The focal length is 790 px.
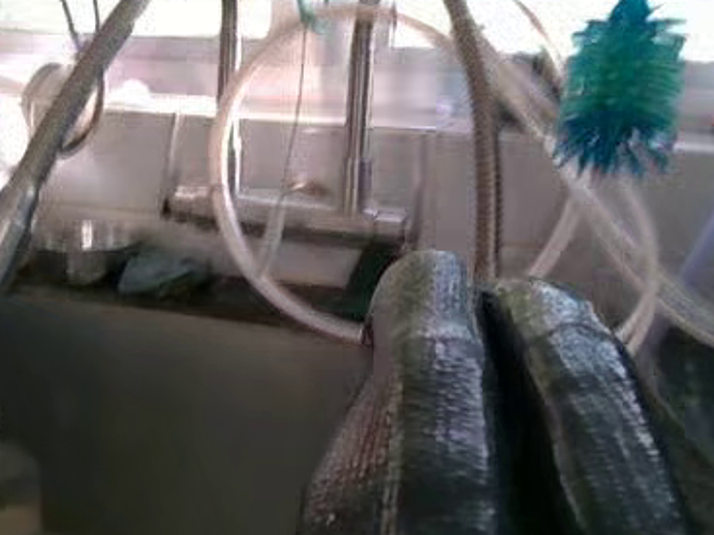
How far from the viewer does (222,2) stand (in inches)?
20.65

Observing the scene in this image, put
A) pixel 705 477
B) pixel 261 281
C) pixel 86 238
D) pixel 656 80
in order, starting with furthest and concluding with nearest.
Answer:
pixel 86 238 → pixel 261 281 → pixel 656 80 → pixel 705 477

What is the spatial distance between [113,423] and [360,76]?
322 mm

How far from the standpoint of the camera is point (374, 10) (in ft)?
1.63

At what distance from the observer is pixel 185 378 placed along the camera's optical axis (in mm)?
577

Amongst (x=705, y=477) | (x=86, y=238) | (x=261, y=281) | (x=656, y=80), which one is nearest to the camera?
(x=705, y=477)

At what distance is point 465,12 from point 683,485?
14.84 inches

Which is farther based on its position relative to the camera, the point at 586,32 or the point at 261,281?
the point at 261,281

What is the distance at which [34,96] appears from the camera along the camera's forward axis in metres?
0.62

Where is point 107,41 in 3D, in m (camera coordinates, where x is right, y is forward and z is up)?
(-0.121, 0.380, 0.110)

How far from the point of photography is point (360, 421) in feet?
0.21

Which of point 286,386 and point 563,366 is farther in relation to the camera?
point 286,386

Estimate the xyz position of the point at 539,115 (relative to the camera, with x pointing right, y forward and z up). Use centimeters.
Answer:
(10.5, 44.5, 8.8)

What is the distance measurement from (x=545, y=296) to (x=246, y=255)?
46.5 cm

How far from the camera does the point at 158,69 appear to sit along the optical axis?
0.64 meters

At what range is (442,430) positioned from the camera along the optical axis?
2.40 inches

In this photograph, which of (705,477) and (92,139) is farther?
(92,139)

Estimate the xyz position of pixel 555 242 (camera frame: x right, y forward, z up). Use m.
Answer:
(0.134, 0.522, 0.018)

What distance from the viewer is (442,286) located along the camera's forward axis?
83mm

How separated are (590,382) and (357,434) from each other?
0.02 m

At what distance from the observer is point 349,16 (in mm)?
507

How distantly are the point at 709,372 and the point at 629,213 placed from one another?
0.407ft

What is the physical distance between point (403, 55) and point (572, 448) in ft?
1.75
